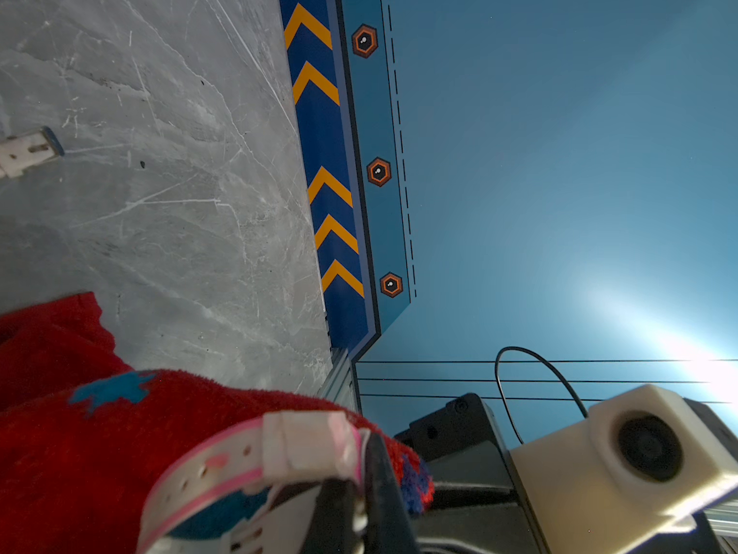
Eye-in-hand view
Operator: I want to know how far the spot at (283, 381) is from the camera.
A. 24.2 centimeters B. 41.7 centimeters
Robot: B
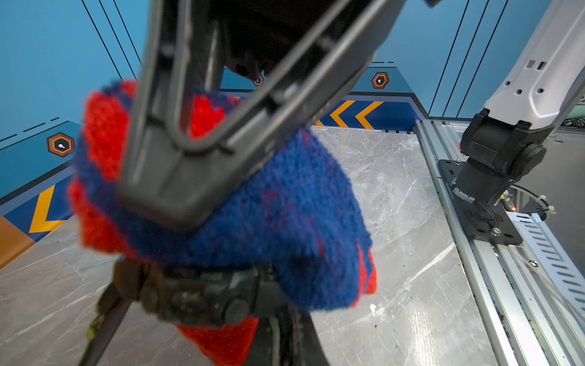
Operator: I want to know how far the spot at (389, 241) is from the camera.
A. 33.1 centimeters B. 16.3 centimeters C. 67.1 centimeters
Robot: A
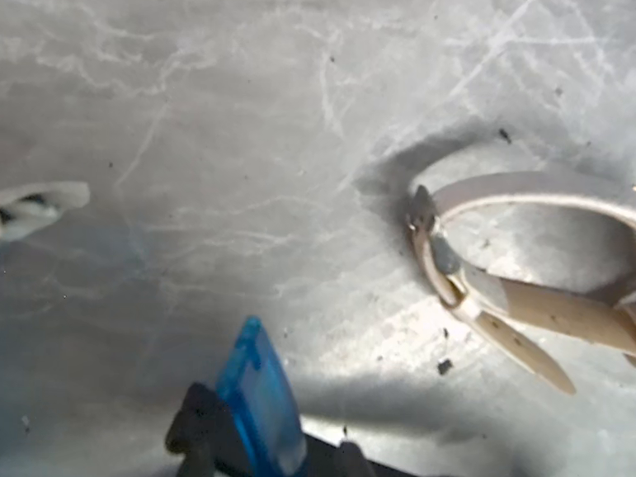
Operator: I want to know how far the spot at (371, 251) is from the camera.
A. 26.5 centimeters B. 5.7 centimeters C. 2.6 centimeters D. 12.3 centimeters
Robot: D
